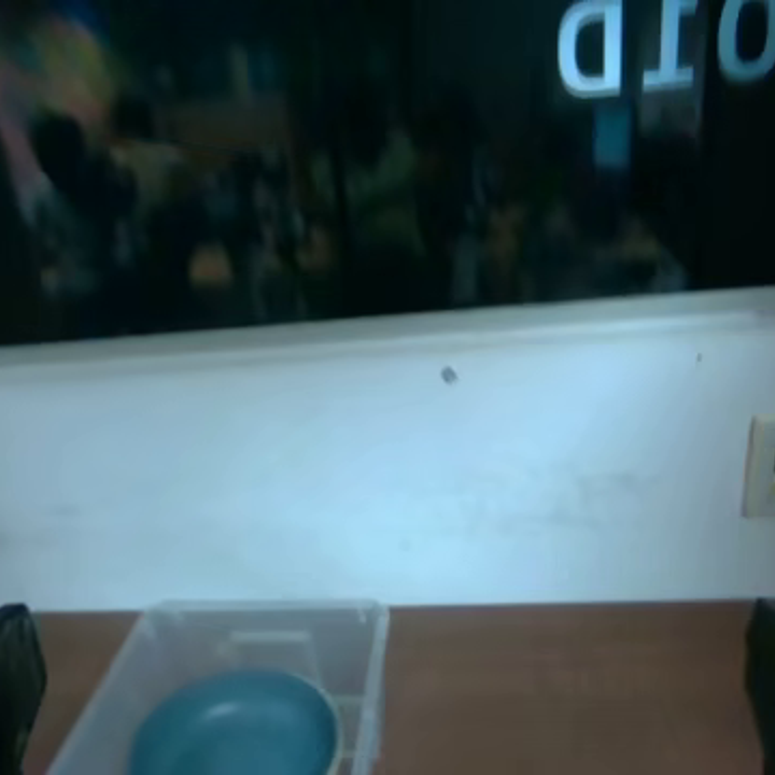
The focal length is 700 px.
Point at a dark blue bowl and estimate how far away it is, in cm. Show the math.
Position in the image: (248, 722)
Opposite edges: (143, 723), (336, 723)
Size in the image = 336 − 143 = 193 px
Real size ≈ 19.7 cm
Depth = focal length × real size ÷ size in the image = 700 × 19.7 ÷ 193 = 71.5 cm
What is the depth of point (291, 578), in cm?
93.4
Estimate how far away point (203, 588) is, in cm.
95.7
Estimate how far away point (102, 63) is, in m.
0.68
